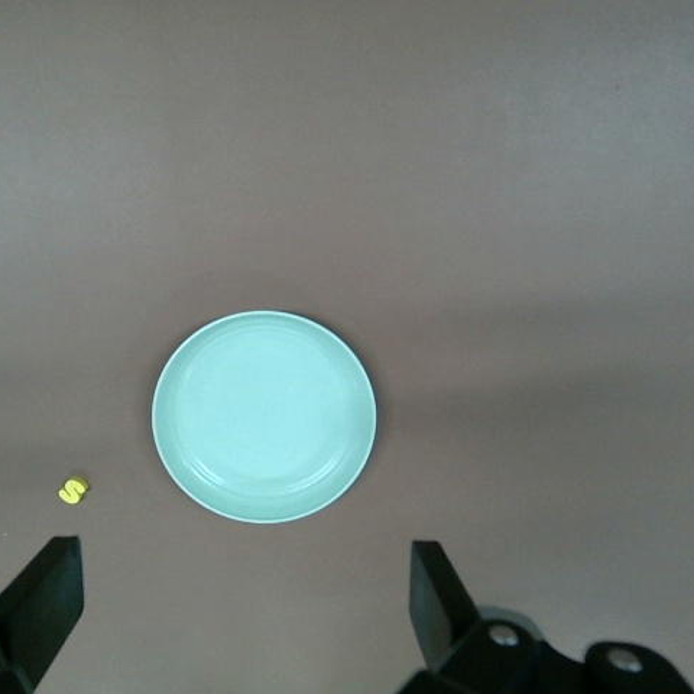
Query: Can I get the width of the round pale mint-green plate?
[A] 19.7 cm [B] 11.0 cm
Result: A
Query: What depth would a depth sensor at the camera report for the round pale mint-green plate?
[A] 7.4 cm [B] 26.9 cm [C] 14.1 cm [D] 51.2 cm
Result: D
